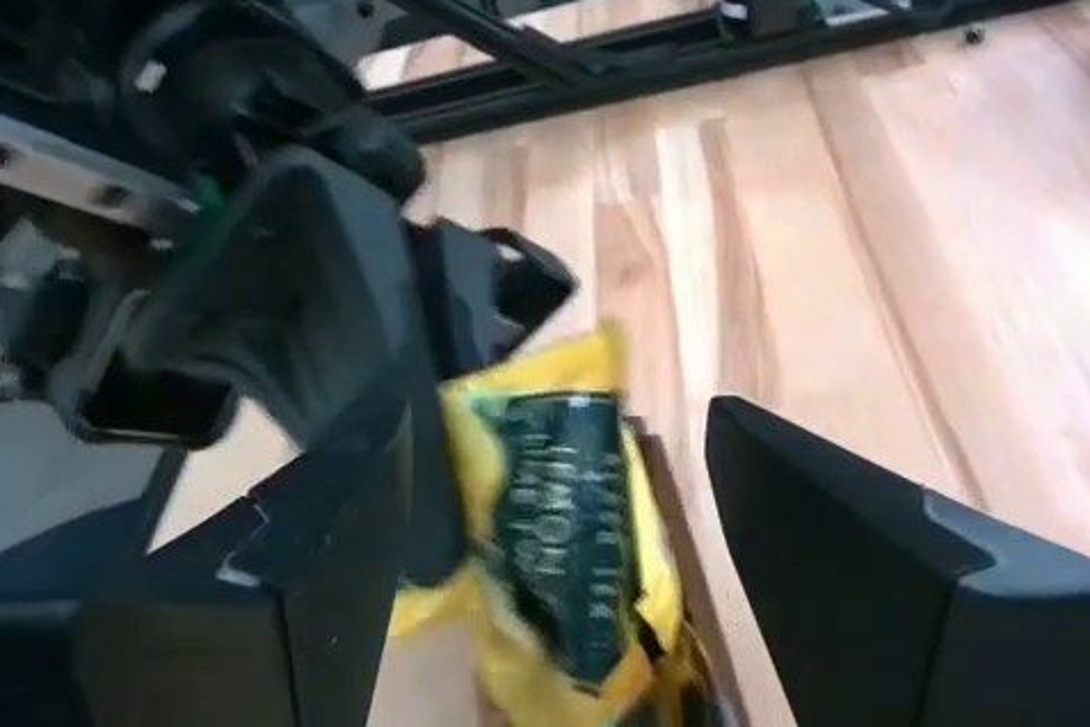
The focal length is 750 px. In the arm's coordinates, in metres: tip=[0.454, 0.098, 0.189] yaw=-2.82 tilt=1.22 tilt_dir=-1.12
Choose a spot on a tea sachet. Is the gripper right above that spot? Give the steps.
Tea sachet: pixel (549, 520)
Where the gripper would land: (590, 470)
Offset right in the picture: about -0.008 m
Offset up in the picture: about -0.004 m
Picture right, in the arm's axes = (cos(yaw), sin(yaw)) = (cos(-2.82), sin(-2.82)) = (-0.949, -0.316)
Picture up, in the arm's axes = (-sin(yaw), cos(yaw)) = (0.316, -0.949)
Move = offset right * picture right + offset up * picture up = -0.008 * (-0.949, -0.316) + (-0.004) * (0.316, -0.949) = (0.006, 0.006) m
New position = tip + move = (0.454, 0.098) + (0.006, 0.006) = (0.460, 0.104) m
Length of the move = sqrt(0.006^2 + 0.006^2) = 0.008 m
Lined up (within 0.02 m)? 0.008 < 0.02, so yes
